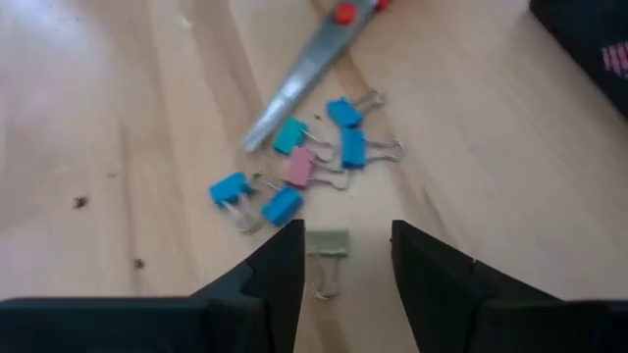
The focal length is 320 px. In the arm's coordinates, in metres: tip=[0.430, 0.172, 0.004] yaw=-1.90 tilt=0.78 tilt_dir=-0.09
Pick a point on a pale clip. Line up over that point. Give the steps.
Pale clip: pixel (327, 244)
Where the gripper would land: (349, 237)
Error right in the image: about -0.009 m
Error up in the image: about -0.002 m
Image right, in the arm's axes = (cos(yaw), sin(yaw)) = (cos(-1.90), sin(-1.90)) = (-0.323, -0.946)
Image up, in the arm's axes = (-sin(yaw), cos(yaw)) = (0.946, -0.323)
Move = error right * image right + error up * image up = -0.009 * (-0.323, -0.946) + (-0.002) * (0.946, -0.323) = (0.001, 0.009) m
Goal = tip + move = (0.430, 0.172) + (0.001, 0.009) = (0.431, 0.181) m
Distance to move = sqrt(0.001^2 + 0.009^2) = 0.009 m
Lined up to begin with (within 0.02 m)? 0.009 < 0.02, so yes
